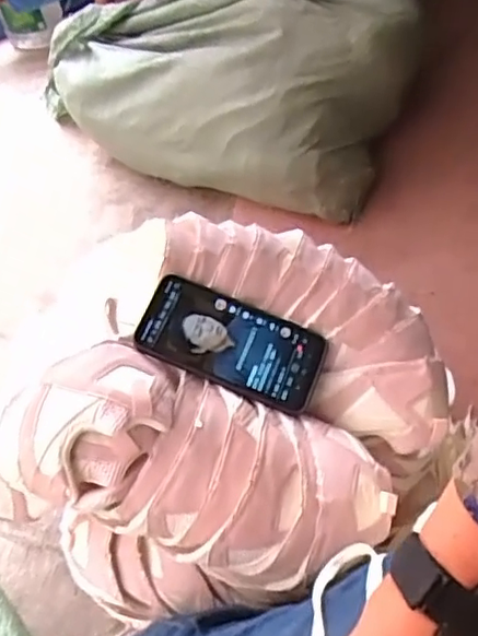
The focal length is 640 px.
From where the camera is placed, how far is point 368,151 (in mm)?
1208

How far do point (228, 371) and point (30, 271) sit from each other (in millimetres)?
838

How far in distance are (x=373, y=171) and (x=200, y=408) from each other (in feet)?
2.723

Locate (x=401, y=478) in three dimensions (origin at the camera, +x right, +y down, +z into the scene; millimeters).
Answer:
(164, 159, 659)

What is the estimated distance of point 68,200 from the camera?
4.617ft

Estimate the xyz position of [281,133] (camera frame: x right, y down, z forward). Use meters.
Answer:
(0.075, -0.323, 1.099)

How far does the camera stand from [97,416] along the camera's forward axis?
0.512 m

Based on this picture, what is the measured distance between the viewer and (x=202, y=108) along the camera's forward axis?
46.40 inches

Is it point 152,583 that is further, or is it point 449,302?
point 449,302

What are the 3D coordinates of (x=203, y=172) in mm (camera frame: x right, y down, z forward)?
(-67, -283, 1227)

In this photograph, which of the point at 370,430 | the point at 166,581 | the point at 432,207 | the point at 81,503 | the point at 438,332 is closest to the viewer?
the point at 81,503

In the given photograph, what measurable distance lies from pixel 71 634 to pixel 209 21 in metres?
1.032

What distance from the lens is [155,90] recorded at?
3.925 ft

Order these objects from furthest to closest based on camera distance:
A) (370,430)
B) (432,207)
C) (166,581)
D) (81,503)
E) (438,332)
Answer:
(432,207), (438,332), (166,581), (370,430), (81,503)

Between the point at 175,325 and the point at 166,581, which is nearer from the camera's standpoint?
the point at 175,325

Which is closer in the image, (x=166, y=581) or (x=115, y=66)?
(x=166, y=581)

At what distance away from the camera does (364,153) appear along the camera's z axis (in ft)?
3.945

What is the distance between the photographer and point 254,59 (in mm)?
1100

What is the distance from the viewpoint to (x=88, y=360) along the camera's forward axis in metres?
0.556

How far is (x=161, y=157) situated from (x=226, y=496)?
886mm

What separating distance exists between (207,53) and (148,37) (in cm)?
19.9

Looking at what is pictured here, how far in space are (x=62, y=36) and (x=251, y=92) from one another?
1.547 feet

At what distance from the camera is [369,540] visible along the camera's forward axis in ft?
1.751
